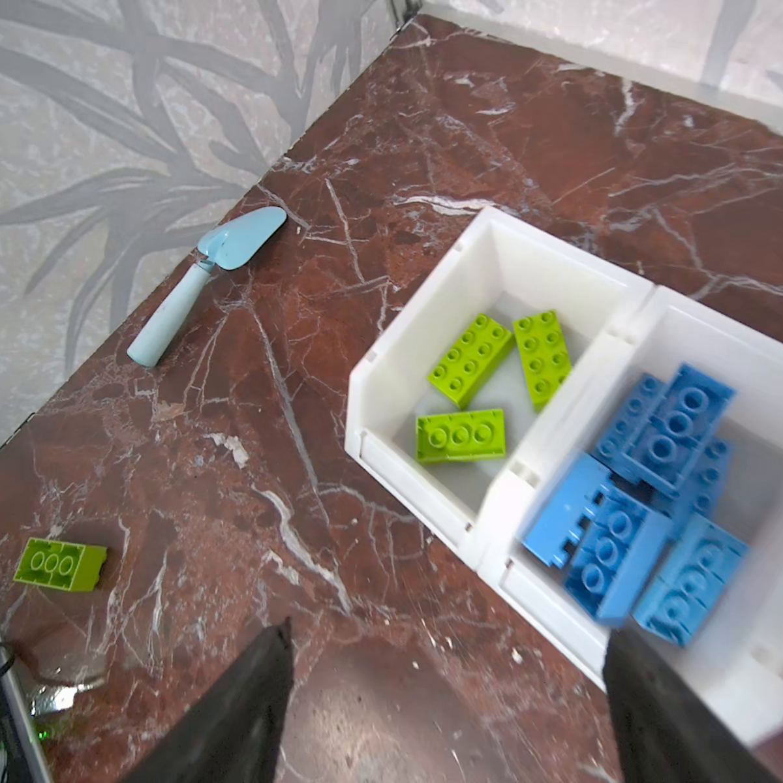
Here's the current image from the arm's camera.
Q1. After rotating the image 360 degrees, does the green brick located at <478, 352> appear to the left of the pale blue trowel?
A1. No

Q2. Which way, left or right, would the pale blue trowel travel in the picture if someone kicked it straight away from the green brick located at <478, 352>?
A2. Left

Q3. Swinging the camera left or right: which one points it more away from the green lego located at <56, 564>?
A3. Right

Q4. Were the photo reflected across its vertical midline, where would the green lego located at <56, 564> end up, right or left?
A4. Right

